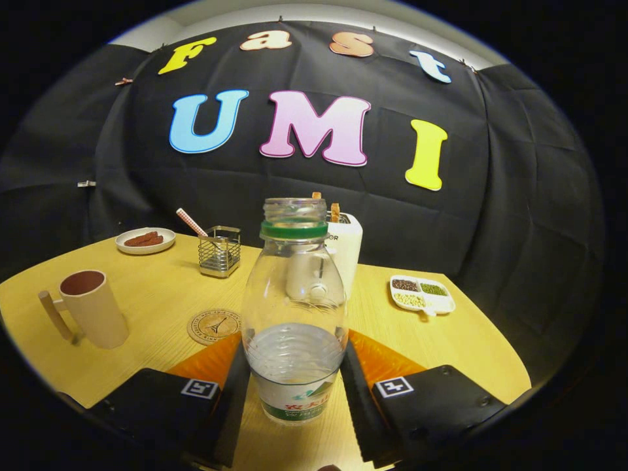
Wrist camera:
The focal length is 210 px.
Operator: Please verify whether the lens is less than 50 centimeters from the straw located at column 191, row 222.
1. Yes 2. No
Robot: 1. Yes
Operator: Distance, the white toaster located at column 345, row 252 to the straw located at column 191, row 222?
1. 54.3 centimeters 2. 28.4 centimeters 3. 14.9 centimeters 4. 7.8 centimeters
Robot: 2. 28.4 centimeters
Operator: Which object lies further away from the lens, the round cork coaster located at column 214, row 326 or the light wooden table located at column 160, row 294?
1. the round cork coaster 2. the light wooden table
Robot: 2. the light wooden table
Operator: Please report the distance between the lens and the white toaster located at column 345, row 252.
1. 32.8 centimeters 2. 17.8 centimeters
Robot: 1. 32.8 centimeters
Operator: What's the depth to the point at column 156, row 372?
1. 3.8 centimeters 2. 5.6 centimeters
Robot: 2. 5.6 centimeters
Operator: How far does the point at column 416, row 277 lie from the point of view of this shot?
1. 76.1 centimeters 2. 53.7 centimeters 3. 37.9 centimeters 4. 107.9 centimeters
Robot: 2. 53.7 centimeters
